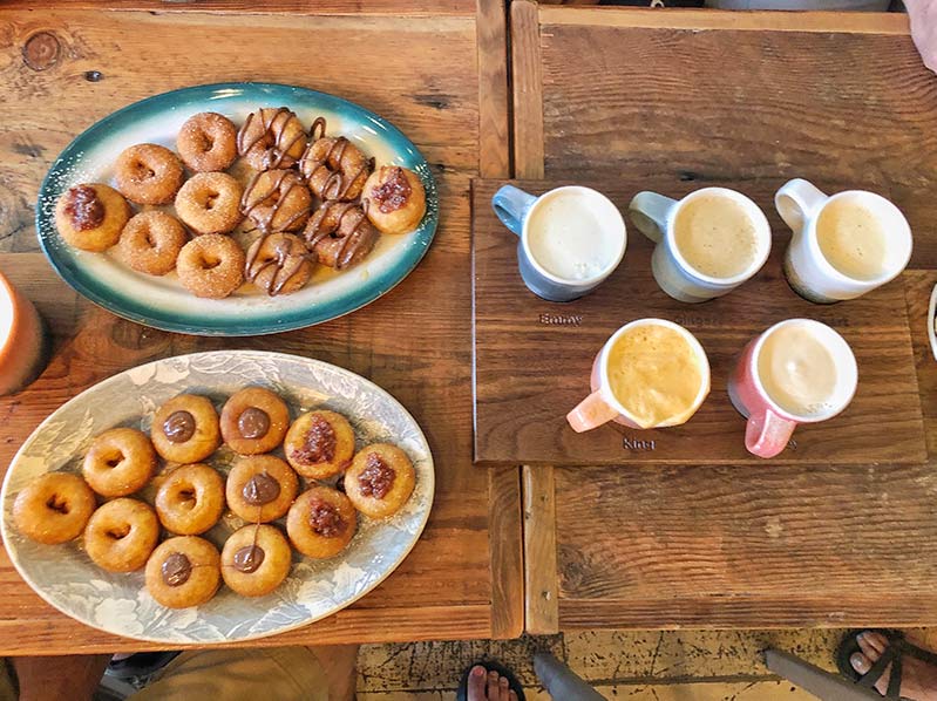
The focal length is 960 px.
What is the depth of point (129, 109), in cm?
85.4
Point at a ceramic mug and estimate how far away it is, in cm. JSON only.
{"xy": [678, 259], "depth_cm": 76.2}
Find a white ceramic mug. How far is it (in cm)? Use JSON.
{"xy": [821, 229], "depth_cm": 79.6}
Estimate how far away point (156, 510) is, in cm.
78.2
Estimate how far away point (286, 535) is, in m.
0.79
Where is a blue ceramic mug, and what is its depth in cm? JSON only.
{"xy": [563, 238], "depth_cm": 77.7}
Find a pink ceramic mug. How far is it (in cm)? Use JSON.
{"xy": [769, 402], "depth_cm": 73.8}
